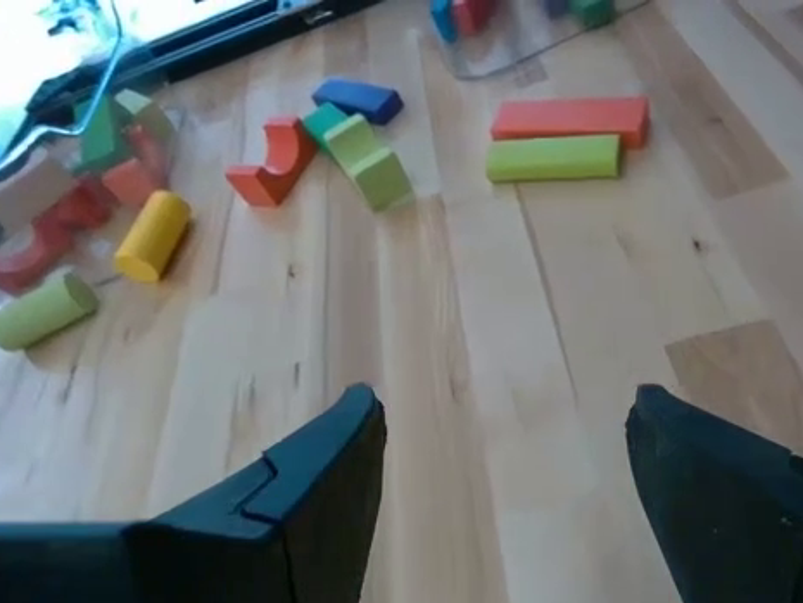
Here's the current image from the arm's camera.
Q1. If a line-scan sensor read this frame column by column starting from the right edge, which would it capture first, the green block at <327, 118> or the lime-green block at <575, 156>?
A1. The lime-green block.

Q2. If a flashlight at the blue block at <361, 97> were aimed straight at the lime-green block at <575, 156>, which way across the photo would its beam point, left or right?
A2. Right.

